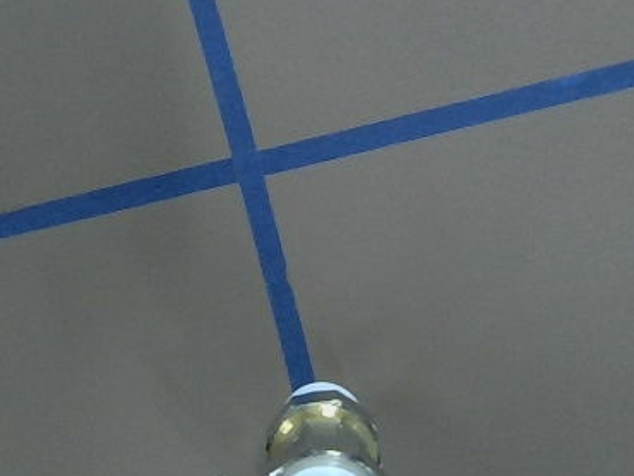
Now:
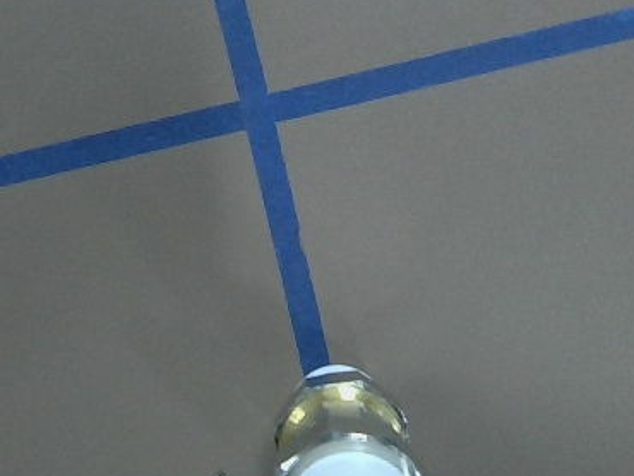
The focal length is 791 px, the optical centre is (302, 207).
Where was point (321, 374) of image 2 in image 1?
[305, 392]
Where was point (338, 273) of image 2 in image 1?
[320, 303]
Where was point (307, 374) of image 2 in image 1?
[294, 390]
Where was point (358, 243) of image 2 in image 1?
[337, 278]
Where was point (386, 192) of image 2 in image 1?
[360, 233]
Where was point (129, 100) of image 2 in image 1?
[136, 157]
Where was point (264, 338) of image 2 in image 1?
[257, 361]
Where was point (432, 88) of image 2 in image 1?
[398, 143]
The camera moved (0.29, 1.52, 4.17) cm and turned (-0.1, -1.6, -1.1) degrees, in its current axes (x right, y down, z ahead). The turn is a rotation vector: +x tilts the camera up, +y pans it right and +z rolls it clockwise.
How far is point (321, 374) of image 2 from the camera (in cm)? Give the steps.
Match in image 1: (305, 392)
Lens distortion: small
Corrected for the turn = (305, 392) rotated by (0.1, 1.6, 1.1) degrees = (324, 391)
Parallax in y = 391 - 374 = 17 px
Pixels from centre = 391 - 207 = 184 px
Depth = (focal length * move down - pixels from centre * move ahead) / parallax = (791 * 1.52 - 184 * 4.17) / 17 = (1202.32 - 767.28) / 17 = 435.04 / 17 = 25.6 cm
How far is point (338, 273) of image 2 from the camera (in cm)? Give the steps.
Match in image 1: (320, 303)
Lens distortion: small
Corrected for the turn = (320, 303) rotated by (0.1, 1.6, 1.1) degrees = (340, 302)
Parallax in y = 302 - 273 = 29 px
Pixels from centre = 302 - 207 = 95 px
Depth = (focal length * move down - pixels from centre * move ahead) / parallax = (791 * 1.52 - 95 * 4.17) / 29 = (1202.32 - 396.15) / 29 = 806.17 / 29 = 27.8 cm
